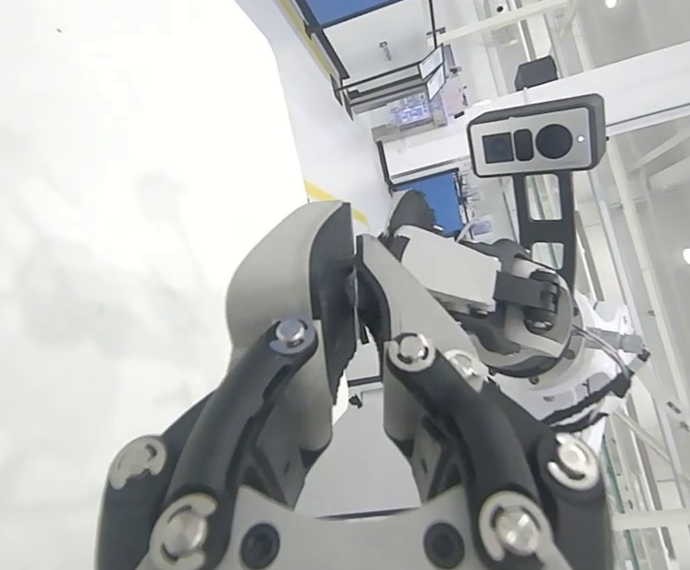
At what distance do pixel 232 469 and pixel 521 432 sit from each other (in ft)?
0.155

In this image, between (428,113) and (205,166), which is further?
(428,113)

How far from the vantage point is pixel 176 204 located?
14.18 inches

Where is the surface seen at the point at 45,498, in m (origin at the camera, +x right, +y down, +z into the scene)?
(-0.141, 0.100, 0.217)

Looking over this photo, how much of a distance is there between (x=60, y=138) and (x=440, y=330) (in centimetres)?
26.3

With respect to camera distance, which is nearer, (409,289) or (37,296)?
(409,289)

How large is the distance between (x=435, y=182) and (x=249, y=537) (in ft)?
15.001

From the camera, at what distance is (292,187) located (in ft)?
2.149

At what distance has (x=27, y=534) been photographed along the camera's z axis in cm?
20.6

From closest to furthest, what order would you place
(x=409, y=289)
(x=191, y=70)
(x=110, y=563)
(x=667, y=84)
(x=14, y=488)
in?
(x=110, y=563)
(x=409, y=289)
(x=14, y=488)
(x=191, y=70)
(x=667, y=84)

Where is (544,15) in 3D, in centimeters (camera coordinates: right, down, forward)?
(185.3, -248.8, 383.5)

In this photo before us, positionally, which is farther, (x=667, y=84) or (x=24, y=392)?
(x=667, y=84)

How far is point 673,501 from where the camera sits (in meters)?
4.330

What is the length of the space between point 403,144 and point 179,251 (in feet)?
13.612

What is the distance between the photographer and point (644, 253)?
154.25 inches

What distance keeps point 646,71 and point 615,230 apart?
197.7cm

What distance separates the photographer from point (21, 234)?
223mm

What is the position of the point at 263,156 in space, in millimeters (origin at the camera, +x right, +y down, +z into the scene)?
(-105, -167, 561)

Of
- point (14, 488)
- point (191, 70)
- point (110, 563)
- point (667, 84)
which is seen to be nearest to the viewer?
point (110, 563)

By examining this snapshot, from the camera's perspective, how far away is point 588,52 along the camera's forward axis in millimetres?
3783

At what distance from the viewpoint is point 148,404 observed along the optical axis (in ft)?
0.971

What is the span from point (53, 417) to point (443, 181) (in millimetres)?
4465

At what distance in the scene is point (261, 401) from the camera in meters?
0.080
